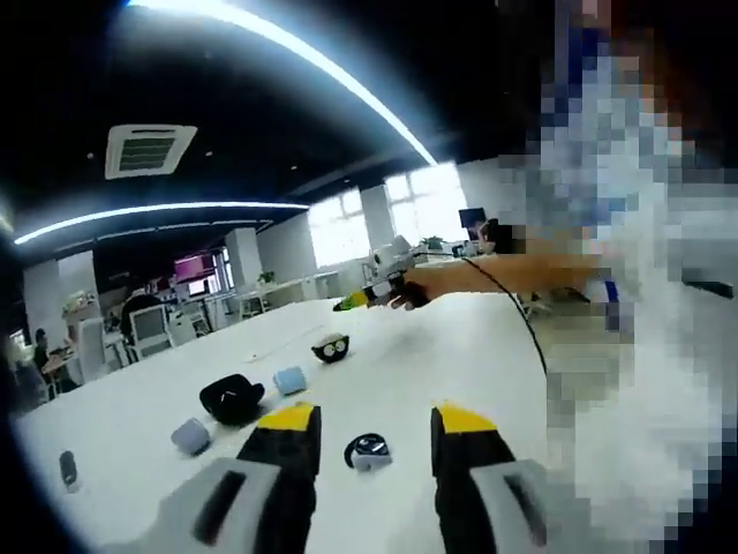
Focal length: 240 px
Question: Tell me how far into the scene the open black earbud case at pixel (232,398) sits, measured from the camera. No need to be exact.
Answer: approx. 1 ft

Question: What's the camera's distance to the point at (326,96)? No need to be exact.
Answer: approx. 6 ft

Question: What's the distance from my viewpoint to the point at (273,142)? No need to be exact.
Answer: approx. 8 ft

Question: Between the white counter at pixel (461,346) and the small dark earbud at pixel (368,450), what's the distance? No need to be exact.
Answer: approx. 1 ft

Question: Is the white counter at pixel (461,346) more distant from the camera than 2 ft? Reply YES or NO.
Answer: NO

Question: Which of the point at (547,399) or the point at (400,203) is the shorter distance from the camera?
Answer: the point at (547,399)

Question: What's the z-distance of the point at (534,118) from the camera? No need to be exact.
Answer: approx. 7 ft

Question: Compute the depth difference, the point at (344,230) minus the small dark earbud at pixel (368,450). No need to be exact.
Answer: approx. 18 ft

